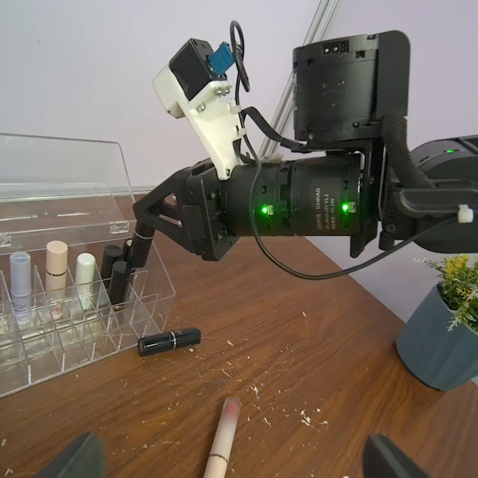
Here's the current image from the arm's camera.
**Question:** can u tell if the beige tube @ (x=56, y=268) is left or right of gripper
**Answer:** Left.

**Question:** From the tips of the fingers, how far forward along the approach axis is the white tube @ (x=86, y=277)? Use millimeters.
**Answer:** Roughly 247 mm.

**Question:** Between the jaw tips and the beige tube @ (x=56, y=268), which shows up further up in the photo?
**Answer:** The beige tube @ (x=56, y=268).

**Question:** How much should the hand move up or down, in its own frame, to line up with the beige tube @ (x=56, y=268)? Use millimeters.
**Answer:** 64 mm down.

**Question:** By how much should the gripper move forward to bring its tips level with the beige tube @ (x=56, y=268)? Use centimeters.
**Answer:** Roughly 22.2 cm.

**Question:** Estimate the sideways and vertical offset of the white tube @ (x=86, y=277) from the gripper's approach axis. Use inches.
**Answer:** 6.3 in left, 3.5 in down.

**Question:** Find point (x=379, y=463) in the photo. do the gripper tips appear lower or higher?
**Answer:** Higher.

